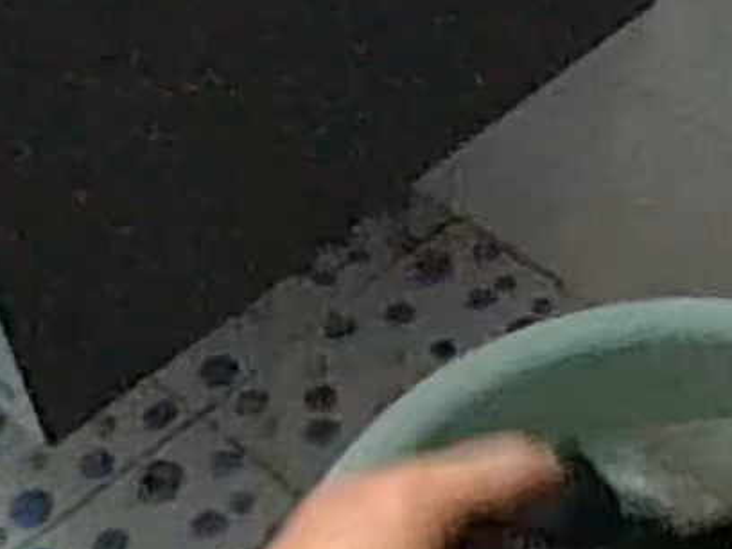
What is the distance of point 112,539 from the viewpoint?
1.028 m

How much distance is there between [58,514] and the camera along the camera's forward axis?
1050 mm

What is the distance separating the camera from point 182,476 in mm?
1063

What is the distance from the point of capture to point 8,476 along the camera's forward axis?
42.36 inches

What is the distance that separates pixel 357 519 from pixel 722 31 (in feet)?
1.873

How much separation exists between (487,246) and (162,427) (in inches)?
11.84

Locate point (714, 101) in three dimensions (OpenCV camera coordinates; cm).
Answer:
(22.8, -11.3, 89.5)

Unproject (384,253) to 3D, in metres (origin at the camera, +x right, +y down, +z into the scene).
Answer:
(0.017, -0.017, 1.161)

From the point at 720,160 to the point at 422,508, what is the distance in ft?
1.872

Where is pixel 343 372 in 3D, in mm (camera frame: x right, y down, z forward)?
(-16, 77, 1122)

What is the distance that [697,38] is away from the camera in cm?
88.5

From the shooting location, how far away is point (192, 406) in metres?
1.105

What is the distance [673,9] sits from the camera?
2.910ft

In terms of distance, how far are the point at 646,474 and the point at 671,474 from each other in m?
0.011

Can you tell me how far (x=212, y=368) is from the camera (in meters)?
1.130

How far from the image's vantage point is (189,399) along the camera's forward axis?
1.109m
